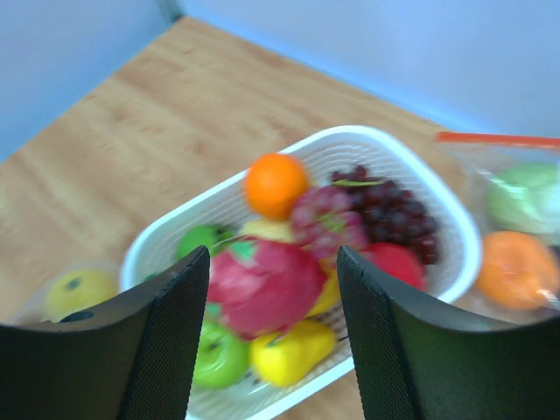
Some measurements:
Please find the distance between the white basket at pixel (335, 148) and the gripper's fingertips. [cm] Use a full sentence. The distance separating the white basket at pixel (335, 148) from the fingertips is 31.6 centimeters.
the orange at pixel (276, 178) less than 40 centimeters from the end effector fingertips yep
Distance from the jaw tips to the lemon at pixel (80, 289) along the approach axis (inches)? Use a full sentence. In the gripper's forward direction, the gap from the tips to the lemon at pixel (80, 289) measures 5.0 inches.
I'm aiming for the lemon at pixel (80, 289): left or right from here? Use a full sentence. The lemon at pixel (80, 289) is positioned to the gripper's left.
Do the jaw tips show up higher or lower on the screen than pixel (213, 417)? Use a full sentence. In the shot, the jaw tips appear higher than pixel (213, 417).
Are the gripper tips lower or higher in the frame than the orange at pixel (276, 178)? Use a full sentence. In the frame, the gripper tips appear lower than the orange at pixel (276, 178).
